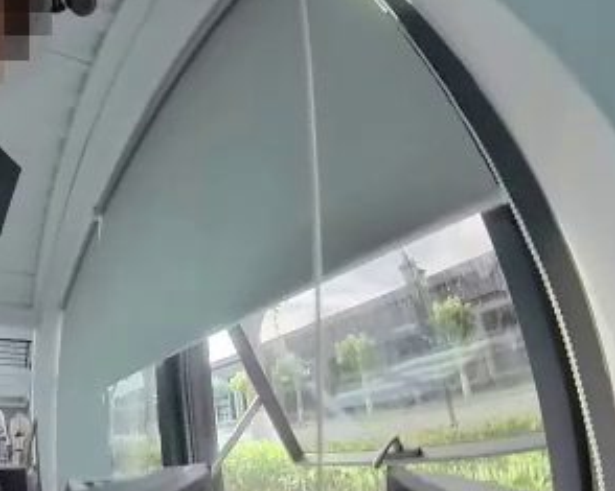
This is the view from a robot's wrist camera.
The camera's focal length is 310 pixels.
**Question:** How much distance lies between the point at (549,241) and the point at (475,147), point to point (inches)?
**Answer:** Close to 5.6 inches.

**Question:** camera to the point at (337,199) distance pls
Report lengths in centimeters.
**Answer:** Estimated at 48.1 centimeters.

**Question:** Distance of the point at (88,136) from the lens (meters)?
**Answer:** Roughly 1.444 meters from the viewpoint.

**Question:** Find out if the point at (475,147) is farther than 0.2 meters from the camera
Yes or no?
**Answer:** yes

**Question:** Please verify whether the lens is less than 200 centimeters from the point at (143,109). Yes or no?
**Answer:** yes

